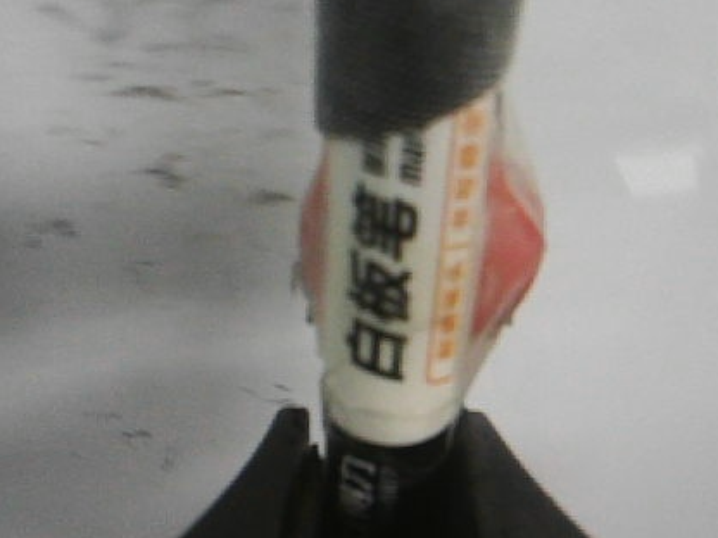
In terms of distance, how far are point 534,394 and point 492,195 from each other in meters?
0.139

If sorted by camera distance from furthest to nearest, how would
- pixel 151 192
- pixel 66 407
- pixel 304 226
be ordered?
pixel 66 407 → pixel 151 192 → pixel 304 226

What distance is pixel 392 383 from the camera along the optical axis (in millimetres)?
93

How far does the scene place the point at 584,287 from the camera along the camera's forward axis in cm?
19.3

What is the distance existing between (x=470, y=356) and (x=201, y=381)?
11.6 cm

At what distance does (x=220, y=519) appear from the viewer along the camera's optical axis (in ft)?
0.287

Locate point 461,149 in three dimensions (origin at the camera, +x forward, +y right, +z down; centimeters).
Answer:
(8.0, 1.0, -1.1)

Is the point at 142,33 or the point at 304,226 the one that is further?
the point at 142,33

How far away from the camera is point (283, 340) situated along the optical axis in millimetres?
194

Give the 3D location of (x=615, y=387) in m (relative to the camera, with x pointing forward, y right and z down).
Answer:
(0.220, 0.067, 0.031)

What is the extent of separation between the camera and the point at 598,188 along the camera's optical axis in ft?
0.567

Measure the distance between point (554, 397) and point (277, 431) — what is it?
12.6 cm

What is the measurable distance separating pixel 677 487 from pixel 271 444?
0.191 m

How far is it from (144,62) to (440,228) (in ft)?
0.253

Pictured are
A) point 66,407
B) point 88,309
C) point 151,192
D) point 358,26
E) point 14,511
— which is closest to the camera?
point 358,26

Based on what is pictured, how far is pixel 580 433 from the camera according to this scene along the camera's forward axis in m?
0.233

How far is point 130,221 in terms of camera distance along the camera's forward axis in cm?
16.4

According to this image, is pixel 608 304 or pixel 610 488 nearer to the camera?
pixel 608 304

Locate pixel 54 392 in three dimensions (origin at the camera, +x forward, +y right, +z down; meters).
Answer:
(0.196, -0.069, 0.028)

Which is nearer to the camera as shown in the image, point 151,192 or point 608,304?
point 151,192

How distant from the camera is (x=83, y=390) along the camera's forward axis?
197 millimetres

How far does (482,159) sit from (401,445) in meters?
0.035

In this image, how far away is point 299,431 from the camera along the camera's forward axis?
0.112 metres
